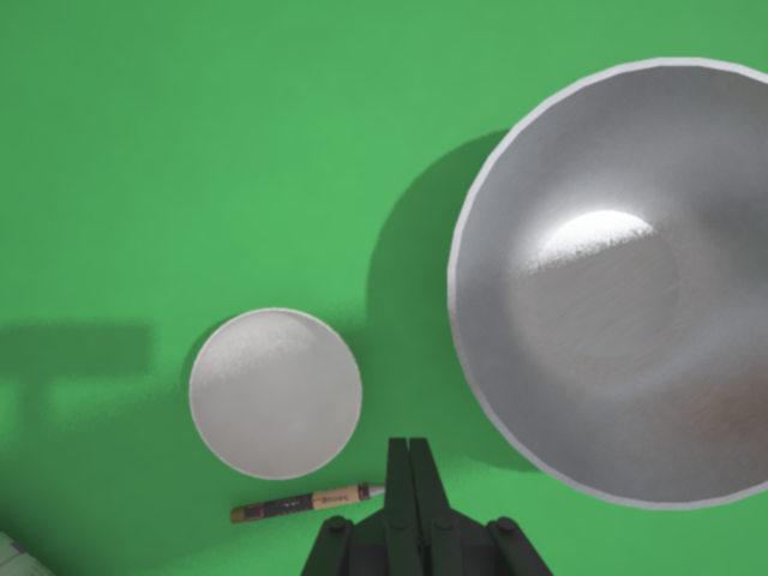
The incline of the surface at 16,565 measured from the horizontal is 75 degrees.
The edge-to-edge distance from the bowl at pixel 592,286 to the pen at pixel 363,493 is 7.3 centimeters.
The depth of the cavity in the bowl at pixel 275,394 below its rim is 2.2 centimeters.
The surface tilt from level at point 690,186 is 40 degrees.
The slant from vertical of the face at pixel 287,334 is 61 degrees.
